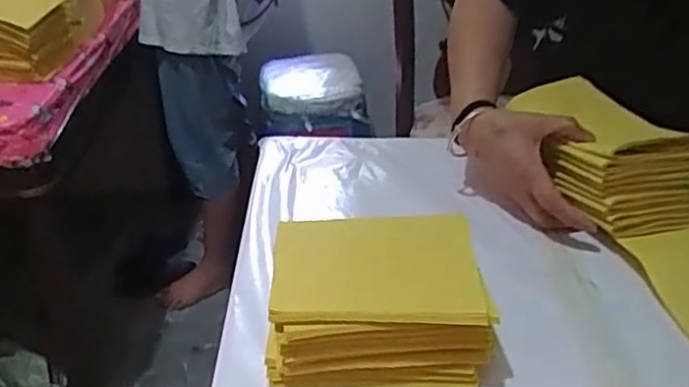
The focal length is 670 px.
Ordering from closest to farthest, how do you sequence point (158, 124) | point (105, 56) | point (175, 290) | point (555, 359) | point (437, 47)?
point (555, 359) → point (105, 56) → point (437, 47) → point (158, 124) → point (175, 290)

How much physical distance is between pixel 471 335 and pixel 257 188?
359mm

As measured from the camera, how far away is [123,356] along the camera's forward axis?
179.6cm

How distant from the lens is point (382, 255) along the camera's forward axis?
1.888 feet

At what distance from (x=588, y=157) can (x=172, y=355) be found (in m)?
1.434

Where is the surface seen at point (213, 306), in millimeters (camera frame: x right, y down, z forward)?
(-373, 324, 1887)

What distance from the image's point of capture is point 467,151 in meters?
0.736

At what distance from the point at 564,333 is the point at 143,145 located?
5.075 ft

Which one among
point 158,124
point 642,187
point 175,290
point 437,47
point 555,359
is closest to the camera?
point 555,359

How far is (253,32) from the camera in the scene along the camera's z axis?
1764mm

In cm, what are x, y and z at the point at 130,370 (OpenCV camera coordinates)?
(-58.0, 48.0, 177.6)

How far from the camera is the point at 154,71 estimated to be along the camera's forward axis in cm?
163.8

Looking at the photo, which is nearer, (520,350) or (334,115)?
(520,350)

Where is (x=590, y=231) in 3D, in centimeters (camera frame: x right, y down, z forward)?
(24.5, 3.8, 68.0)

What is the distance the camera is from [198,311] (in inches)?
74.67

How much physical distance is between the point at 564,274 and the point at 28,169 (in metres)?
0.912

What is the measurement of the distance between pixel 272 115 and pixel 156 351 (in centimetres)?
74.3

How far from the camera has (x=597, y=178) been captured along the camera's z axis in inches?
25.79

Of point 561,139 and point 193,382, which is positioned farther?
point 193,382

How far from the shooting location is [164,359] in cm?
179.2

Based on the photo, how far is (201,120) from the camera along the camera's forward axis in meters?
1.614

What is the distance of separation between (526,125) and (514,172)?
49 millimetres

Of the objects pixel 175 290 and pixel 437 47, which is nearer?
pixel 437 47
